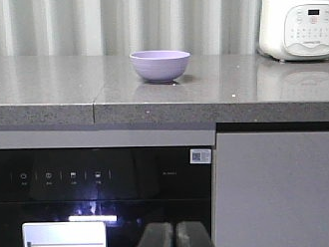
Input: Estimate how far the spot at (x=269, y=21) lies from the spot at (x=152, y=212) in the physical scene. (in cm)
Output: About 65.4 centimetres.
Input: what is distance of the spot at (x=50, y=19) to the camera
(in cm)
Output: It's about 150.9 centimetres away.
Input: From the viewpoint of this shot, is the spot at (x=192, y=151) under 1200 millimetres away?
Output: yes
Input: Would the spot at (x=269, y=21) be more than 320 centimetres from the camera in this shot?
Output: no
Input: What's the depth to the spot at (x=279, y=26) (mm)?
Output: The depth is 1291 millimetres.
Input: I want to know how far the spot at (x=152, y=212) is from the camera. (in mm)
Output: I'd estimate 971 millimetres.
